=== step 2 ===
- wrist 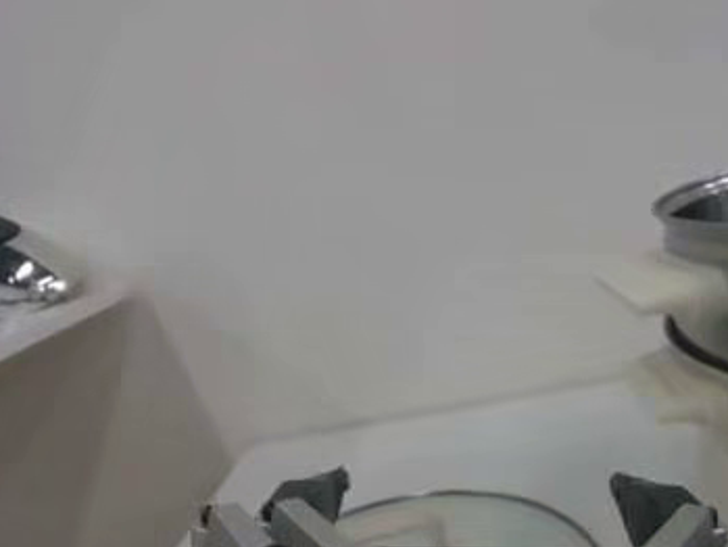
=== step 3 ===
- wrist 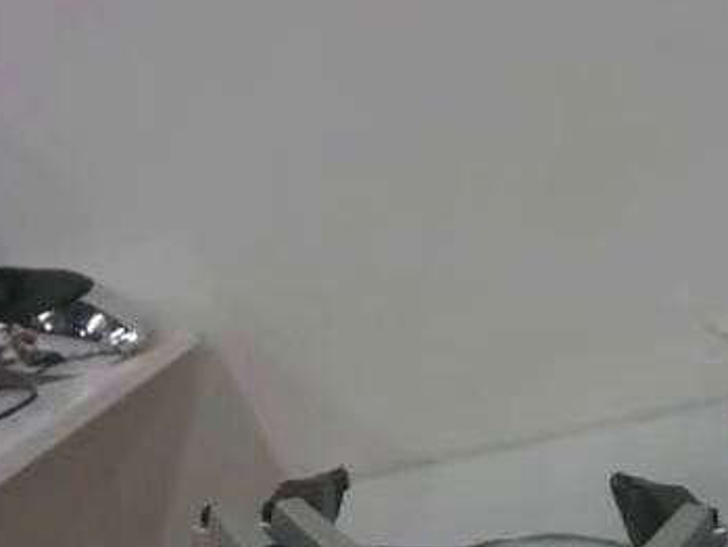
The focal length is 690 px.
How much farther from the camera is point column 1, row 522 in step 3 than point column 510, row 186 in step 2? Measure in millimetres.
171 mm
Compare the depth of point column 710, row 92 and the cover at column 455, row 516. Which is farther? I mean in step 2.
point column 710, row 92
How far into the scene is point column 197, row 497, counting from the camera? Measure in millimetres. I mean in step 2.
about 820 mm
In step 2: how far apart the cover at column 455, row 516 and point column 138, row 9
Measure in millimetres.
about 564 mm
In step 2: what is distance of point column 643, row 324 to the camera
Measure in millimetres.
about 686 mm
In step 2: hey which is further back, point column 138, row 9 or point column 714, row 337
point column 138, row 9
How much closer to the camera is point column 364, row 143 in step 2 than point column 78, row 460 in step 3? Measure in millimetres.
118 mm
